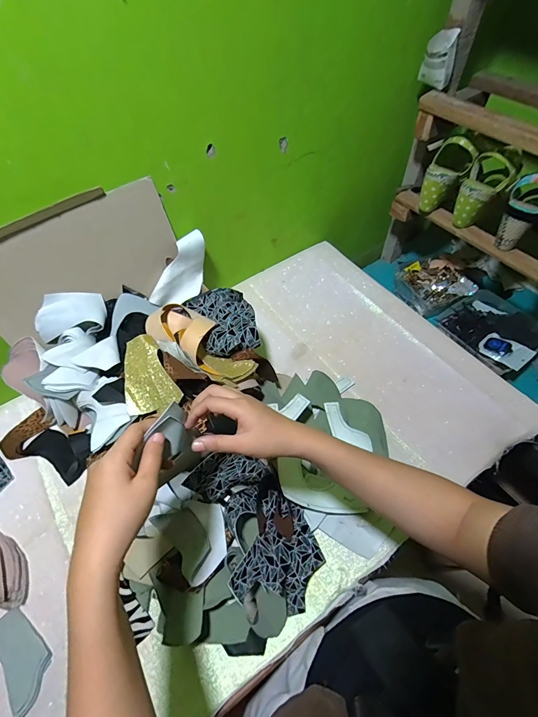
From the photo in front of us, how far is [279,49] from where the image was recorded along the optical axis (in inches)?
20.54

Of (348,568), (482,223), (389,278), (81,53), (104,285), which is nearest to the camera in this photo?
(81,53)

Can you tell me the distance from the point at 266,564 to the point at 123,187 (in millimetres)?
571

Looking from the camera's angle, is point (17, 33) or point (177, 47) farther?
point (177, 47)

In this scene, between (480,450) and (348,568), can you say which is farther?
(480,450)

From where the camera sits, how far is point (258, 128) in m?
0.582

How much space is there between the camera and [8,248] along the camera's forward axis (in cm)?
47.4

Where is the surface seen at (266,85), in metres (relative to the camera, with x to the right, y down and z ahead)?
(-0.003, -0.437, 0.547)

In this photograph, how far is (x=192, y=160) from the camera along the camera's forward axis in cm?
55.4

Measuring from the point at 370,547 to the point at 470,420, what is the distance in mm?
286

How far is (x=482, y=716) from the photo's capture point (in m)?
0.186

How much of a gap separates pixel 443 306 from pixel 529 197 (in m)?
0.273

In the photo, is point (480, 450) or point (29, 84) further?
point (480, 450)

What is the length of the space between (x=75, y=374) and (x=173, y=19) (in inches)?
19.11

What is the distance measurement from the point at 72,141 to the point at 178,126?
149mm

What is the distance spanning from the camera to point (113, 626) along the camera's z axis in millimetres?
246

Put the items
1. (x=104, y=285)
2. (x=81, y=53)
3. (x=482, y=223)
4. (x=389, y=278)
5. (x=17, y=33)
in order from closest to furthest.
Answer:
(x=17, y=33) → (x=81, y=53) → (x=104, y=285) → (x=482, y=223) → (x=389, y=278)

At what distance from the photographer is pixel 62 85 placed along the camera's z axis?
0.410 meters

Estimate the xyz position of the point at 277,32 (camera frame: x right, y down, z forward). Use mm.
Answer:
(13, -480, 504)

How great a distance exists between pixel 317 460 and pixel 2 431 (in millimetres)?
591

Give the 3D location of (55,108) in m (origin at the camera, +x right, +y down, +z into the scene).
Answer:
(-0.262, -0.306, 0.419)

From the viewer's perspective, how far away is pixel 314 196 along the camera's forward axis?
0.789 metres

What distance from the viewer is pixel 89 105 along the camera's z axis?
0.436 meters
